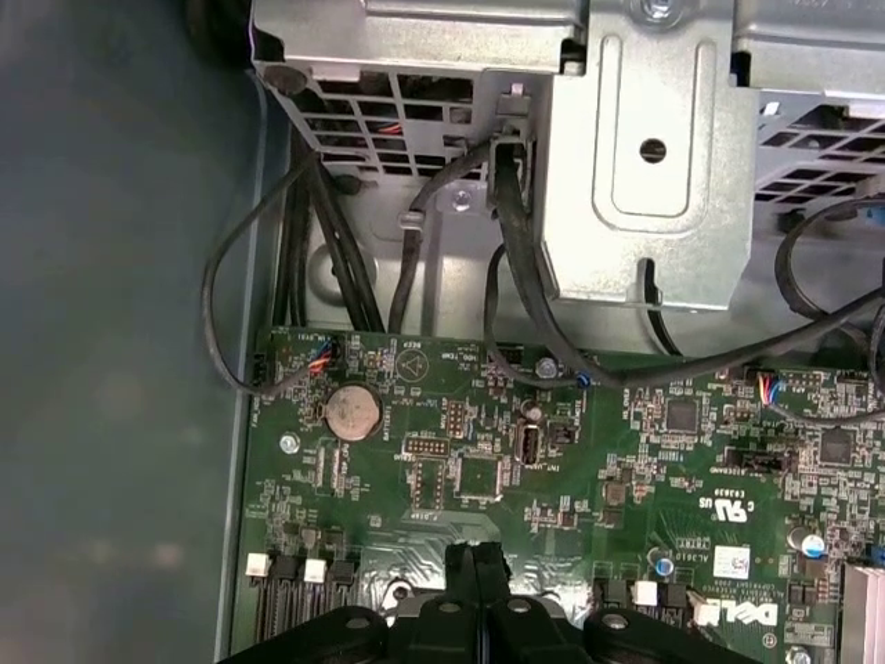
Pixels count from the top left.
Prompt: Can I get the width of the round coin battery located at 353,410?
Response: Maybe 2.0 cm.

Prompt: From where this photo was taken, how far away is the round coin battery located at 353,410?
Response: Its depth is about 20.2 cm.

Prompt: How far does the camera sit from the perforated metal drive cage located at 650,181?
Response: 12.5 cm.

